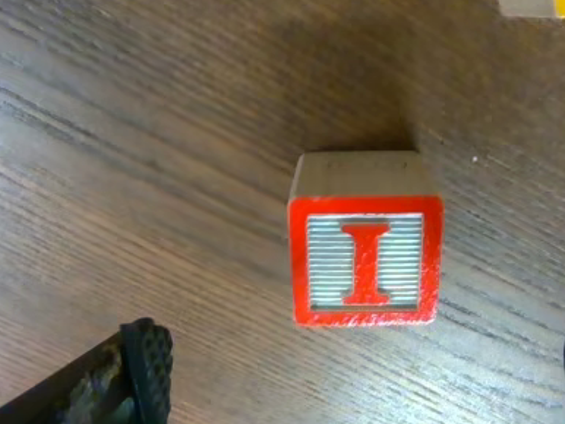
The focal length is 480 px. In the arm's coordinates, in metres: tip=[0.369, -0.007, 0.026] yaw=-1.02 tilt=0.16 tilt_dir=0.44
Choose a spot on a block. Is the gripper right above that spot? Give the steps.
Block: pixel (366, 202)
Spot straight below the gripper: (346, 328)
Offset right in the image ~ 0.004 m
Offset up in the image ~ 0.029 m
Image right, in the arm's axes = (cos(yaw), sin(yaw)) = (cos(-1.02), sin(-1.02)) = (0.523, -0.852)
Image up, in the arm's axes = (-sin(yaw), cos(yaw)) = (0.852, 0.523)
Move = offset right * image right + offset up * image up = 0.004 * (0.523, -0.852) + 0.029 * (0.852, 0.523) = (0.027, 0.012) m
New position = tip + move = (0.369, -0.007) + (0.027, 0.012) = (0.396, 0.005) m
Length of the move = sqrt(0.027**2 + 0.012**2) = 0.030 m
Lined up (within 0.02 m)? 0.030 >= 0.02, so no
